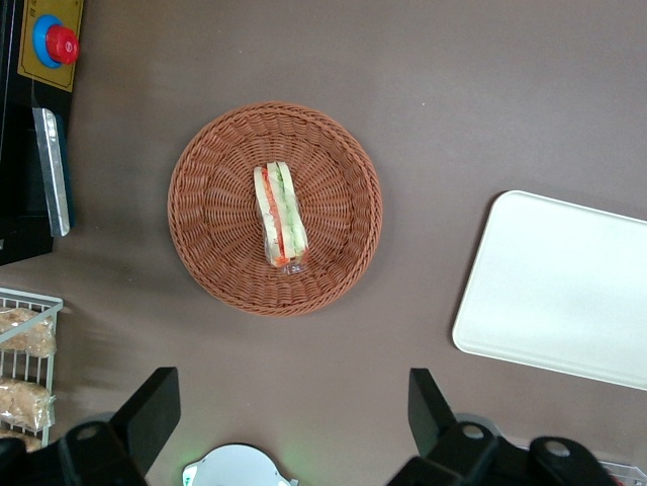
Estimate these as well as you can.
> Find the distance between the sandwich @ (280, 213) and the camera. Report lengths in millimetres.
About 500mm.
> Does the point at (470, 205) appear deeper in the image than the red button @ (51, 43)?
Yes.
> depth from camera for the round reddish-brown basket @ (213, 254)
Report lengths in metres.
About 0.579m.
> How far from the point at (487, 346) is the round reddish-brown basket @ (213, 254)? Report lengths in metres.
About 0.456m.
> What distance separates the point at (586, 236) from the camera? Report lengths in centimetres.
About 59.8cm.
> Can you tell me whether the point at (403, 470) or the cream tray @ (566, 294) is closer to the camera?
The point at (403, 470).
